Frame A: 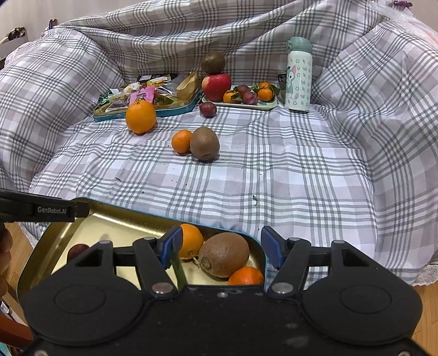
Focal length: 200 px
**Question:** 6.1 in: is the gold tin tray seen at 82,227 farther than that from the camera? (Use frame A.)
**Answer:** Yes.

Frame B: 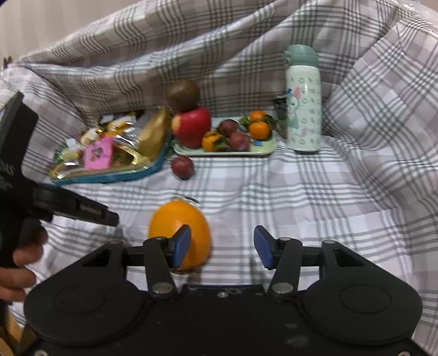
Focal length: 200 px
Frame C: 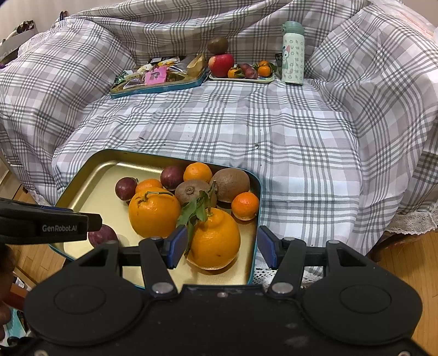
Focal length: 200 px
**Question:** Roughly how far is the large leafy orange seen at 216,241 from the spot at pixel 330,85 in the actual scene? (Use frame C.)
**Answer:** 17.0 in.

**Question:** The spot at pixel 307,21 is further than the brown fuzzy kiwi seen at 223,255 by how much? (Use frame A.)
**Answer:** 6.0 in.

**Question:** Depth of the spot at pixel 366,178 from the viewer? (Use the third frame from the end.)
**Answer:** 11.3 in.

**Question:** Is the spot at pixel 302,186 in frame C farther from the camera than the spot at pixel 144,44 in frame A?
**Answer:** No.

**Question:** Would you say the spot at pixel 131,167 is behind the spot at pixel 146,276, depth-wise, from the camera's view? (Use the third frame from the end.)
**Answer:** Yes.

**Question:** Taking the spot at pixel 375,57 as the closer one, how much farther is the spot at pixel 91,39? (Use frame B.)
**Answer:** 2.5 in.

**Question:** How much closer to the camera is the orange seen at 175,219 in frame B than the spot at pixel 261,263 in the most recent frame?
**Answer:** 1.9 in.

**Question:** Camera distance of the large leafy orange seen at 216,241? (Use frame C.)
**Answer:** 7.6 in.

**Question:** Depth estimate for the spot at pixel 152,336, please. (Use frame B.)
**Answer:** 1.4 in.

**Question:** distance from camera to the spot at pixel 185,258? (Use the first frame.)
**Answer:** 9.2 in.

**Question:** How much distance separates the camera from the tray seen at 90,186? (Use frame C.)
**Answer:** 12.3 in.

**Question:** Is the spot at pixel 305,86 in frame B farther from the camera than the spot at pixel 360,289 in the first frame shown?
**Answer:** Yes.

